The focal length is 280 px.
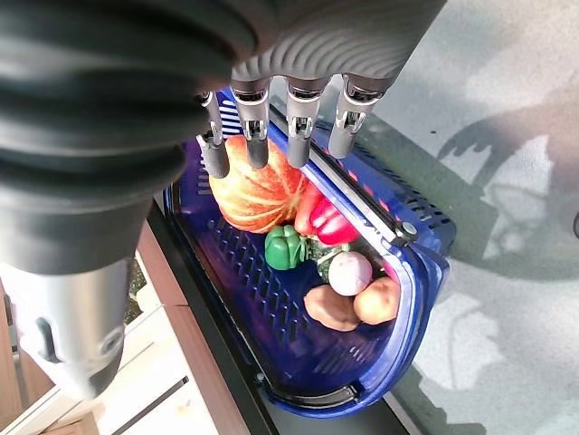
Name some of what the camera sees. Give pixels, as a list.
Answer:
- blue basket (271, 349)

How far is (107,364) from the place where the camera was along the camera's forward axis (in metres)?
0.067

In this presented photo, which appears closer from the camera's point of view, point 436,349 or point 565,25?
point 565,25

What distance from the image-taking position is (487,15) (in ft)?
1.452

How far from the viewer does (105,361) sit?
6.6cm

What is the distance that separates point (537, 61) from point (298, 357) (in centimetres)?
55.8

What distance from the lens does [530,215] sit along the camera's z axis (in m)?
0.453

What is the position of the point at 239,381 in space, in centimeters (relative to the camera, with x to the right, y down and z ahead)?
(-4.6, 19.9, 38.2)

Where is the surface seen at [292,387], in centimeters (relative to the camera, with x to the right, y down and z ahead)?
(2.5, 20.7, 38.1)

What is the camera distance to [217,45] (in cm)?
5.6

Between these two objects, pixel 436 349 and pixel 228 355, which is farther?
pixel 436 349

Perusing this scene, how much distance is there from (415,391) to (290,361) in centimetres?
39.7

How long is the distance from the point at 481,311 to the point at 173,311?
0.536 m

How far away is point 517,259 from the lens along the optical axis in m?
0.475

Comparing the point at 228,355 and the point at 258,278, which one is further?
the point at 258,278

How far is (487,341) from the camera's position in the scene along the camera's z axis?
0.530 m

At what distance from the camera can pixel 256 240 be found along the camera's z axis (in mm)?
563

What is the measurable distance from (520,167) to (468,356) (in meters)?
0.359
